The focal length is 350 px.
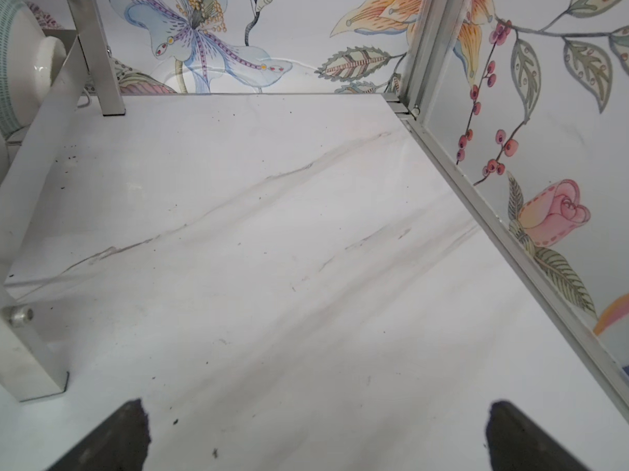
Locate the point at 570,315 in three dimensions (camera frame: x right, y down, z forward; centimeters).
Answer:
(21.2, 6.1, 29.1)

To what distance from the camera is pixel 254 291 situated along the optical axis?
0.749 ft

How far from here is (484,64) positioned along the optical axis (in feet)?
1.25

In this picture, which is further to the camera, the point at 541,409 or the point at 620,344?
the point at 620,344

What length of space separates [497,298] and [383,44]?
35.2 centimetres

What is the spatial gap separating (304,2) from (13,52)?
0.30 metres

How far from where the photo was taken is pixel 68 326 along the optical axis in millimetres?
199

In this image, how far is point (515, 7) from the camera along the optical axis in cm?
33.4

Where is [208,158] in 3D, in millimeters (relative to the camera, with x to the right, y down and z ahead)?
(-97, -66, 316)

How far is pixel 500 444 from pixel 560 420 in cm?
14.4

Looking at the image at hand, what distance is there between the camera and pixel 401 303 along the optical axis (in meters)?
0.24

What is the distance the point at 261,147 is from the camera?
336mm

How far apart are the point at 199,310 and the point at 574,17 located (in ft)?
1.18

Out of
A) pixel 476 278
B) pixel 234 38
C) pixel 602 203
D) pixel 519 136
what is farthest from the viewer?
pixel 234 38

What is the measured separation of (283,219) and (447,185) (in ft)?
0.54

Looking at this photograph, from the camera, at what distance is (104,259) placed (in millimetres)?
231

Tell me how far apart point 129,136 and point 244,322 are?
0.22 metres

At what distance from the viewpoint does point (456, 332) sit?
0.739 feet

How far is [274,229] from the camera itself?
0.874ft

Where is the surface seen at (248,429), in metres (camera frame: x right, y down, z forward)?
(-0.033, 0.090, 0.176)

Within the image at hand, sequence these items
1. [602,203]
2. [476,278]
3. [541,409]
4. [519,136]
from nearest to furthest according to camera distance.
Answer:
[541,409]
[476,278]
[602,203]
[519,136]

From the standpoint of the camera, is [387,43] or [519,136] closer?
[519,136]

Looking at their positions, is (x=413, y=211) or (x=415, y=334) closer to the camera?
(x=415, y=334)
